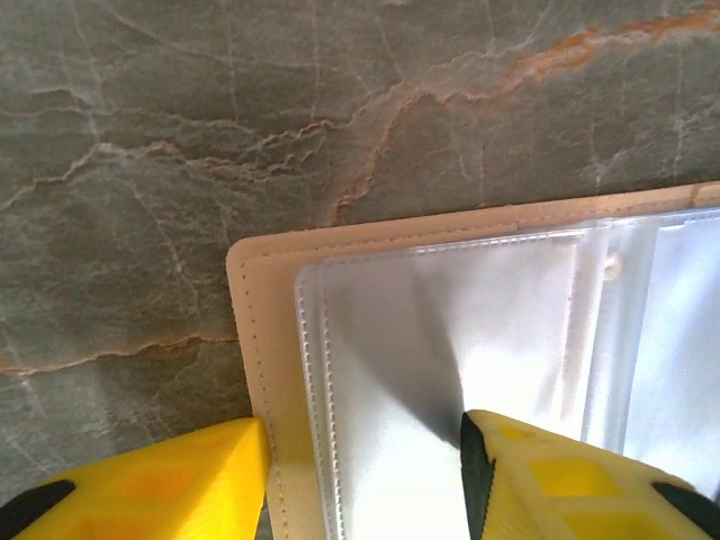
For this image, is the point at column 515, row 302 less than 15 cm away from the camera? yep
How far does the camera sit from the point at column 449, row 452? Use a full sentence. The distance from the camera to the point at column 449, row 452 is 10.4 cm.
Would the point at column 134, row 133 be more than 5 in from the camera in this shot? nope
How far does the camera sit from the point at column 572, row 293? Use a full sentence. Seen from the camera, the point at column 572, row 293 lies at a depth of 10.0 cm.
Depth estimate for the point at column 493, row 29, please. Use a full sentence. The camera sees the point at column 493, row 29 at a depth of 8.2 cm.
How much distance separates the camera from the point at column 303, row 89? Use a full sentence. The range from the camera to the point at column 303, row 89 is 7.8 cm.
